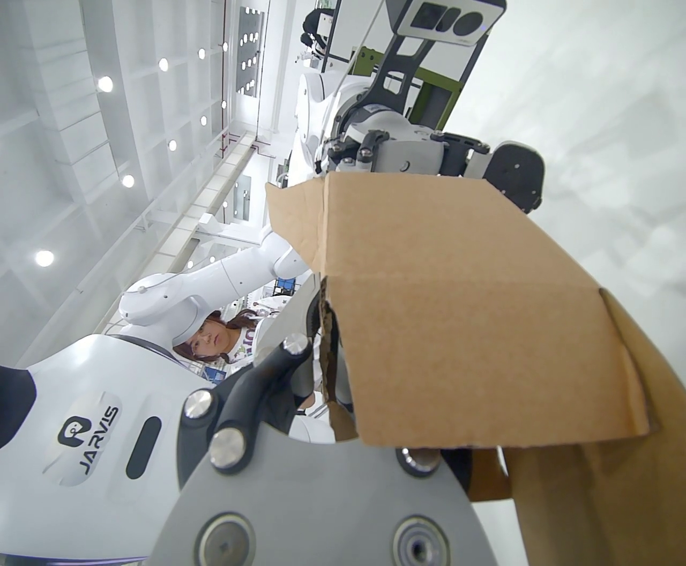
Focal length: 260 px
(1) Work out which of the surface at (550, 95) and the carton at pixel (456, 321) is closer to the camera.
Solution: The carton at pixel (456, 321)
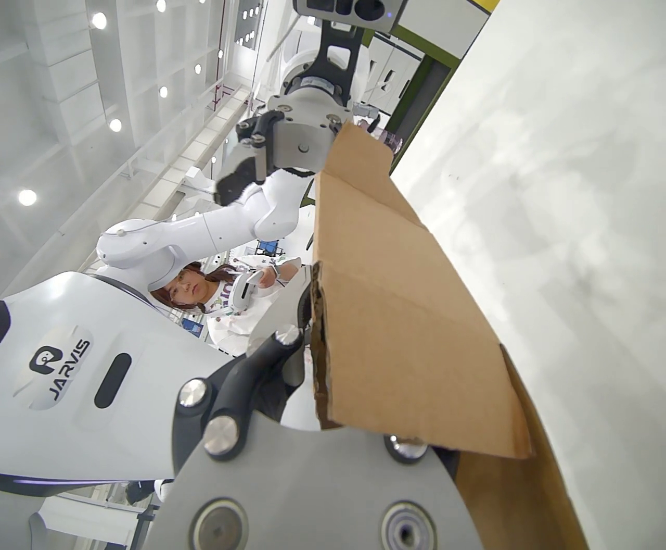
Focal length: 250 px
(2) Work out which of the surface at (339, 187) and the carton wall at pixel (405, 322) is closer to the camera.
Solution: The carton wall at pixel (405, 322)
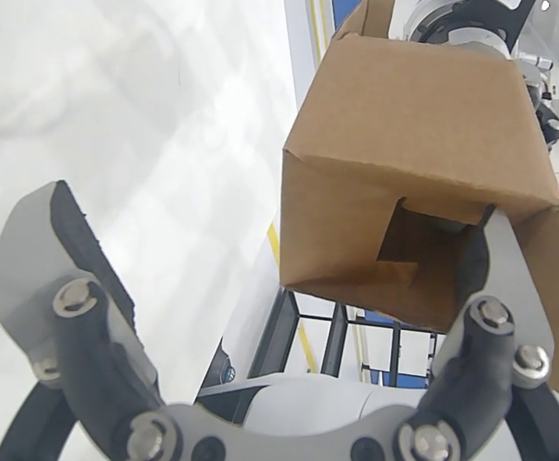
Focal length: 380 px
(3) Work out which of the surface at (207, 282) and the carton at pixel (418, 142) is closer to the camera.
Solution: The carton at pixel (418, 142)
